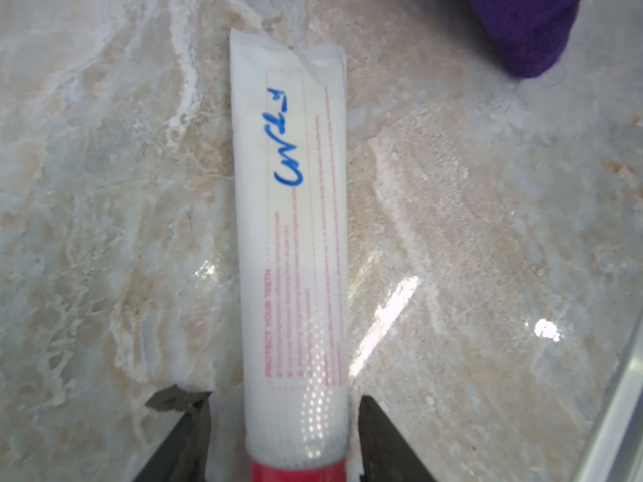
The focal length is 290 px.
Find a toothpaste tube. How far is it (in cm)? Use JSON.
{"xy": [292, 247], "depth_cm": 9.7}
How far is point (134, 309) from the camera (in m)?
0.101
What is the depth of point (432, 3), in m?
0.139
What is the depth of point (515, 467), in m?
0.108
